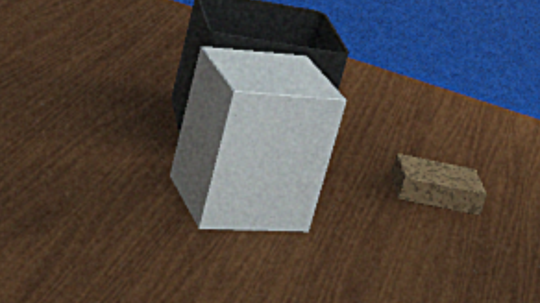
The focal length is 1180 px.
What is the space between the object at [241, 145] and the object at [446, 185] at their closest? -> 9.0 centimeters
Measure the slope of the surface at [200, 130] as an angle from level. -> 90°
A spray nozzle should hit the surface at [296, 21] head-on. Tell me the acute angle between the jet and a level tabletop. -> 0°
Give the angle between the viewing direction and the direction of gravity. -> 65°
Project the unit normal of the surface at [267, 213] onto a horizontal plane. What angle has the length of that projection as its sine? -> 90°
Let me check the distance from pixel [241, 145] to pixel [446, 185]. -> 19.0 centimeters
